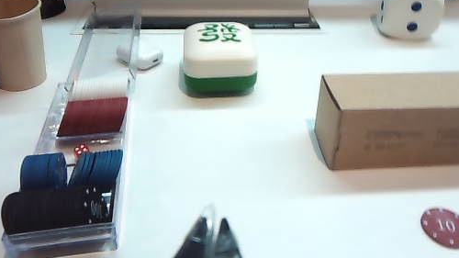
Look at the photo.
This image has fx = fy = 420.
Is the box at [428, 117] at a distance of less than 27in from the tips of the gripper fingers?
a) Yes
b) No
a

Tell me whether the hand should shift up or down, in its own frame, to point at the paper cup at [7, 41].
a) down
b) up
a

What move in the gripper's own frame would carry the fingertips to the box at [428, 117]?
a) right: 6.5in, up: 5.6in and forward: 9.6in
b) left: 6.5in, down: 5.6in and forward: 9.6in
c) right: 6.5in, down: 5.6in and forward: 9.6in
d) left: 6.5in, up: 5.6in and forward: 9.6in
c

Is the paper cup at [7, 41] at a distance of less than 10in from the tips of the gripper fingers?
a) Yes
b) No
b

